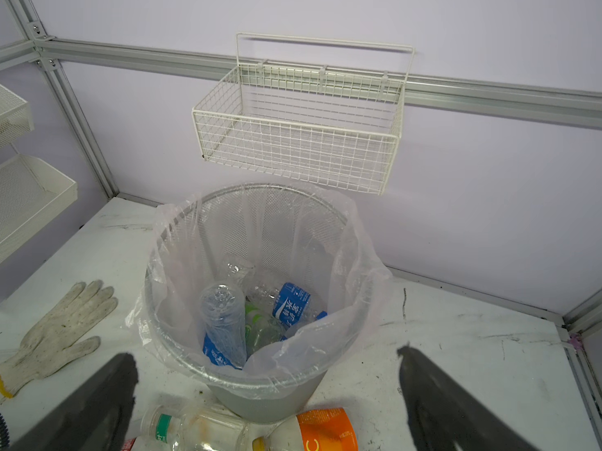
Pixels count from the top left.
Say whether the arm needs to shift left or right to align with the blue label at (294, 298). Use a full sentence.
To center on the blue label at (294, 298), the arm must translate right.
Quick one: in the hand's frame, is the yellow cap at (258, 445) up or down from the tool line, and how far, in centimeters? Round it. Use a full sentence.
The gripper's vertical error to the yellow cap at (258, 445), expressed in its own frame, is 38 centimeters down.
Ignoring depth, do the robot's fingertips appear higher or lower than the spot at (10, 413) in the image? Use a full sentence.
In the image, the robot's fingertips appear higher than the spot at (10, 413).
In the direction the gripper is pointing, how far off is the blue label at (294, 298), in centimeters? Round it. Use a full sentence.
Counting only the direction the gripper points, the blue label at (294, 298) is ahead of the jaw tips by 28 centimeters.
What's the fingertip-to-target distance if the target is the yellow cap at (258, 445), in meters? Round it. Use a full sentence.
From the end effector fingertips to the yellow cap at (258, 445) it is 0.41 meters.
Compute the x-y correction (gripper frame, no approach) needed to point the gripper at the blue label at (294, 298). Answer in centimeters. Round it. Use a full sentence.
The sideways and vertical offset from the gripper's axis to the blue label at (294, 298) is 5 centimeters to the right and 25 centimeters down.
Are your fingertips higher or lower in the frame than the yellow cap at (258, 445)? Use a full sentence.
The fingertips are higher in the frame.
